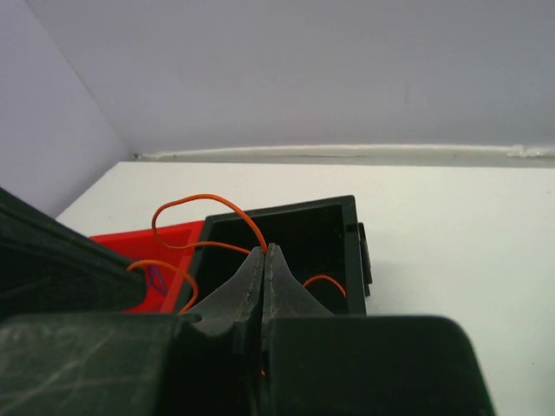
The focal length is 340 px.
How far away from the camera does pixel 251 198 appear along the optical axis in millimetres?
422

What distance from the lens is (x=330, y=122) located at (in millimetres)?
442

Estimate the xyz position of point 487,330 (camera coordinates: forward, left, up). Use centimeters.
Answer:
(22.8, -14.0, -8.1)

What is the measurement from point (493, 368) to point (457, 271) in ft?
0.248

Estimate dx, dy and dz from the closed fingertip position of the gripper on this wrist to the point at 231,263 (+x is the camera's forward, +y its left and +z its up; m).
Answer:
(0.115, 0.032, -0.021)

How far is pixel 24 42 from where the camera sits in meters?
0.485

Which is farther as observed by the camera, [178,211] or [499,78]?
[178,211]

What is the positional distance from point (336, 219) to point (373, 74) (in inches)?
8.00

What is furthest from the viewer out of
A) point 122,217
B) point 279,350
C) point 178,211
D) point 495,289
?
point 122,217

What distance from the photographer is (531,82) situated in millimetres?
314

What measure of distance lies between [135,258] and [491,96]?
0.377 meters

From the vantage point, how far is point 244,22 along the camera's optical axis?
39.6 cm

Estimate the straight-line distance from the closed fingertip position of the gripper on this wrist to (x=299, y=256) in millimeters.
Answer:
147

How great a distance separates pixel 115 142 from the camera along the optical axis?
61.7 cm

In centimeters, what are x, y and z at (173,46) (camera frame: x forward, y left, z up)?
(46.4, 14.4, 22.4)

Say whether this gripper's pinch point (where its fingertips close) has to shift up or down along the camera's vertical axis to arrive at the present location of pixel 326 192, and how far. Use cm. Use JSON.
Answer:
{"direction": "up", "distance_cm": 3.9}

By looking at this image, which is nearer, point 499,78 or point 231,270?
point 231,270

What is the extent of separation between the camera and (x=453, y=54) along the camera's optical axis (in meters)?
0.326

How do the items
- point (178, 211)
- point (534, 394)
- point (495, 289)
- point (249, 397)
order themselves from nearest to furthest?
point (249, 397)
point (534, 394)
point (495, 289)
point (178, 211)

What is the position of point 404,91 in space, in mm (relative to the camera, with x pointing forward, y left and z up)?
(373, -137, 130)

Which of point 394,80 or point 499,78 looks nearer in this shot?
point 499,78

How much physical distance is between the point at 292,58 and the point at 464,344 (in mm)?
417

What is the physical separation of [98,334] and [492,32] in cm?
37.9

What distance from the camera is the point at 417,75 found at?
0.355m

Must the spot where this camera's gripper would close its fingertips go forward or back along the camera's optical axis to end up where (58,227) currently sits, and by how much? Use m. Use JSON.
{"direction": "back", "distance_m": 0.023}

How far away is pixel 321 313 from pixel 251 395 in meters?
0.022

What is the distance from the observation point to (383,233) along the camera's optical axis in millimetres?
318
